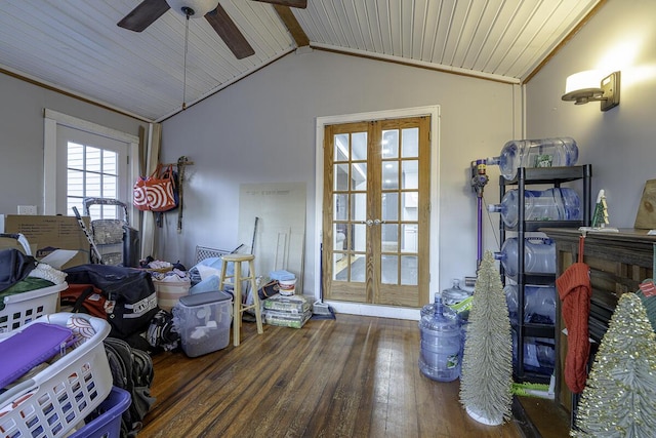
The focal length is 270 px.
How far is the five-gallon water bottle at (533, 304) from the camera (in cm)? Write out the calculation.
Endpoints: (507, 304), (556, 304)
Actual span ≈ 31.7 cm
Apparent span = 556 − 507 = 49 px
Depth = focal length × actual span ÷ apparent span = 270 × 31.7 ÷ 49 = 174.7 cm
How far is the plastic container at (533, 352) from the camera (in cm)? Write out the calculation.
Endpoints: (512, 330), (549, 375)
Actual span ≈ 37.3 cm
Apparent span = √((549 − 512)² + (375 − 330)²) = 58 px
Depth = focal length × actual span ÷ apparent span = 270 × 37.3 ÷ 58 = 173.6 cm
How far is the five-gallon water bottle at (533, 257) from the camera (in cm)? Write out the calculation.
Endpoints: (495, 257), (555, 257)
Actual span ≈ 38.6 cm
Apparent span = 555 − 495 = 60 px
Depth = focal length × actual span ÷ apparent span = 270 × 38.6 ÷ 60 = 173.7 cm
